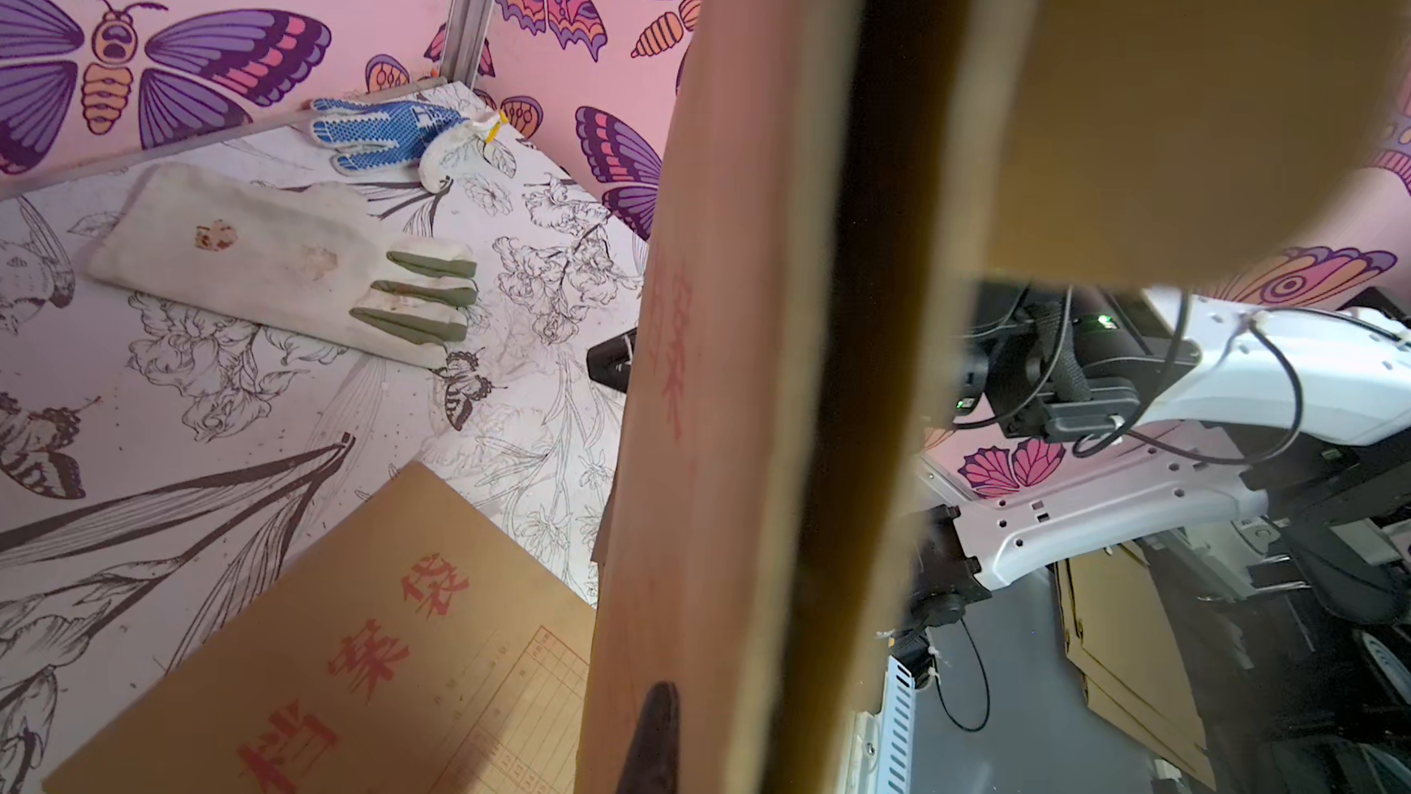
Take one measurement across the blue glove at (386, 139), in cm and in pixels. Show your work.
True size ≈ 7.3 cm
Endpoints: (386, 166), (388, 102)
Apparent size = √((388 - 386)² + (166 - 102)²) = 64 px
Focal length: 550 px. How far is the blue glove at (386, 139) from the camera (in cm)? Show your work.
Depth = focal length × true size / apparent size = 550 × 7.3 / 64 = 62.7 cm
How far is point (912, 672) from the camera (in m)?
0.596
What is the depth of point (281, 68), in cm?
54.5
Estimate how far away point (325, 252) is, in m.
0.487
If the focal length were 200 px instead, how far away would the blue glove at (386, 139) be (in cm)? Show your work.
Depth = focal length × true size / apparent size = 200 × 7.3 / 64 = 22.8 cm
